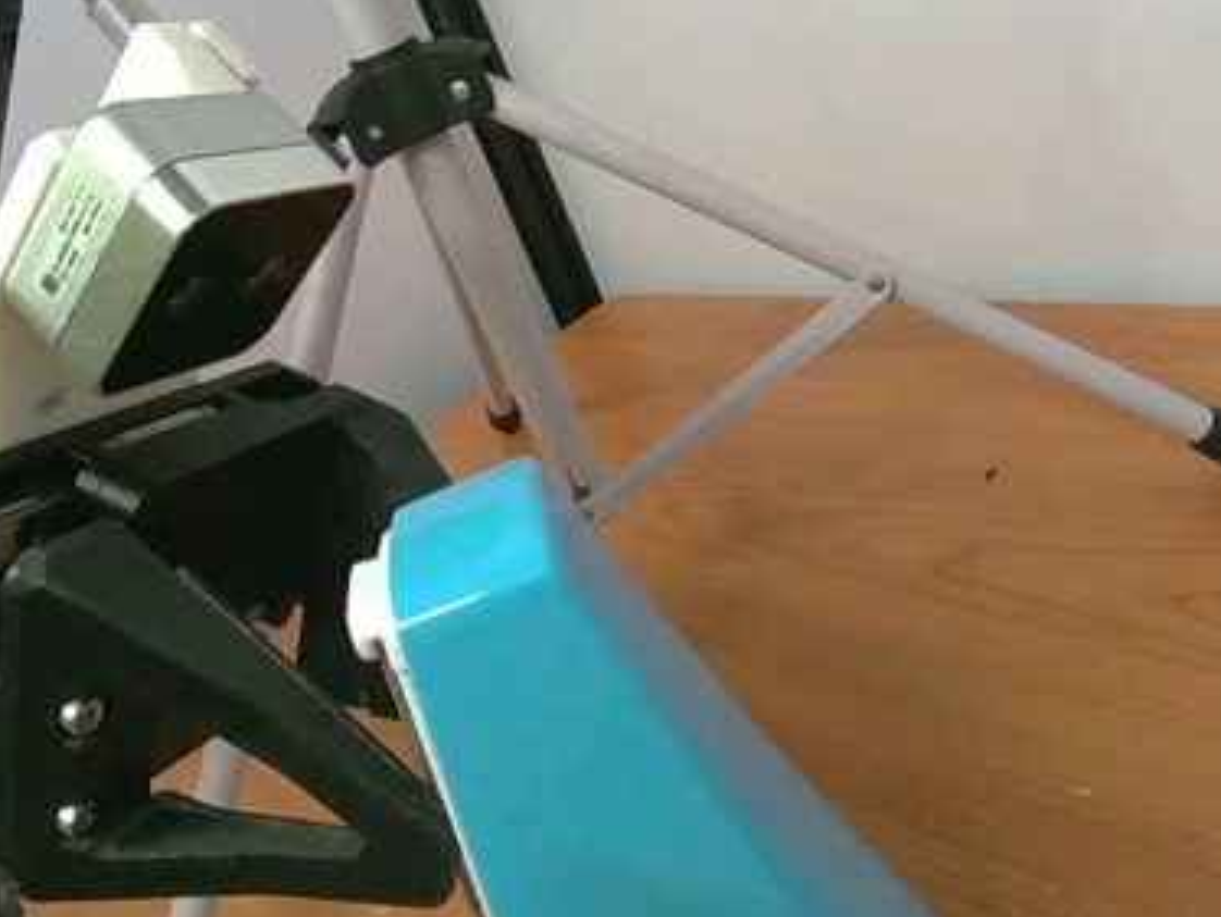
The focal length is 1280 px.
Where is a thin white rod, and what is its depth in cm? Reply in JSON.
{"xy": [527, 112], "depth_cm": 42.8}
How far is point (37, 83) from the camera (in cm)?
70.1
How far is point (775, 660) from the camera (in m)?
0.471
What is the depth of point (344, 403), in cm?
26.1
